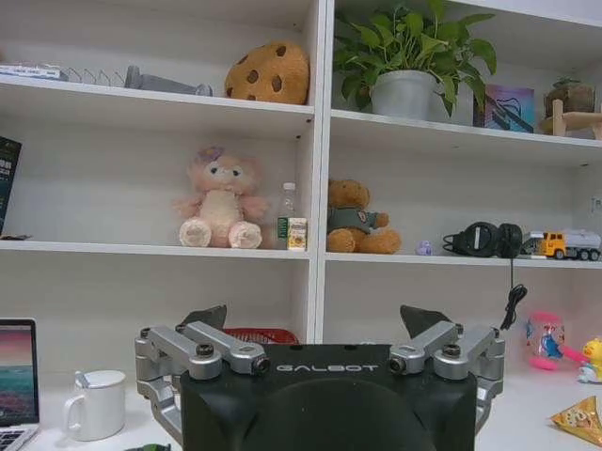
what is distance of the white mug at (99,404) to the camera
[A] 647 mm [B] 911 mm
A
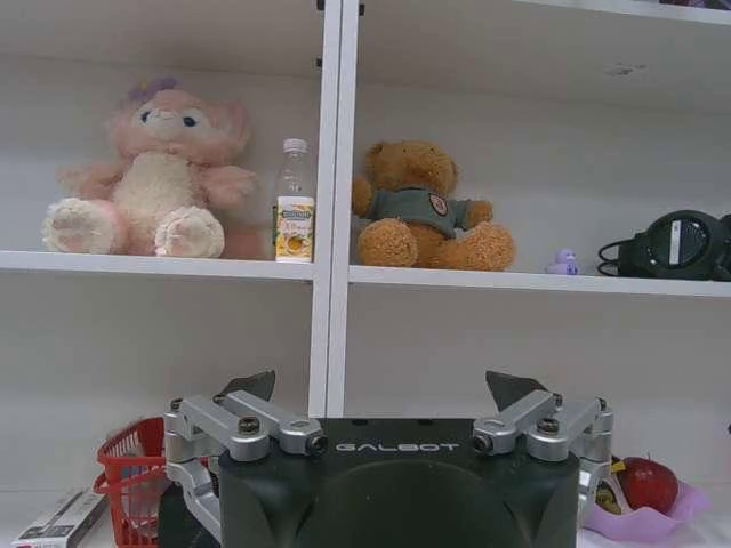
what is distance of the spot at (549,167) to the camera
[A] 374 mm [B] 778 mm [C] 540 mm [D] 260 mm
B
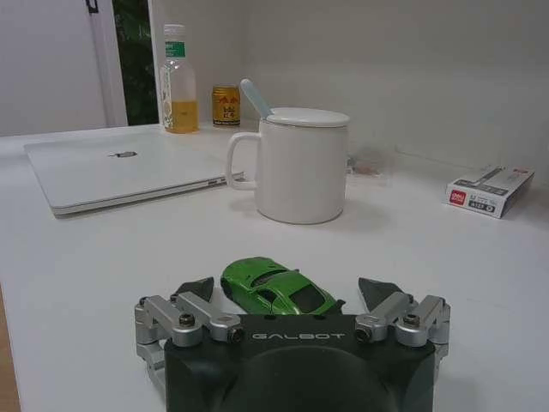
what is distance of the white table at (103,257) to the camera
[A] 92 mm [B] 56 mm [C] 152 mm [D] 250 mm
D
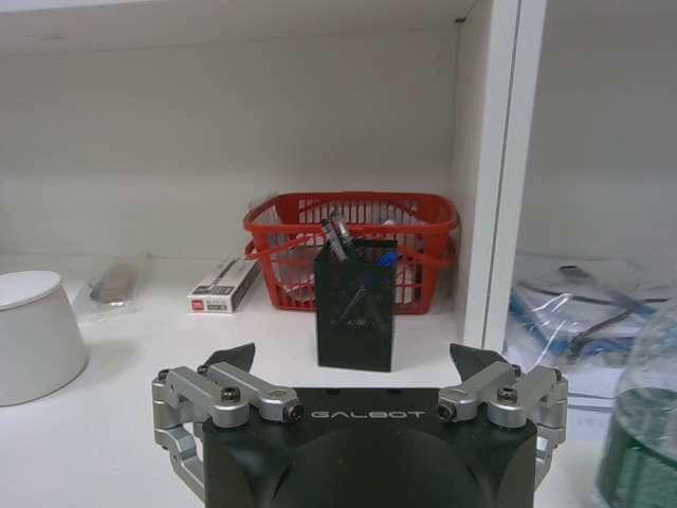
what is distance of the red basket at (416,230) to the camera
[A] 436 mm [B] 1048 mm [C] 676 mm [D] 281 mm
A
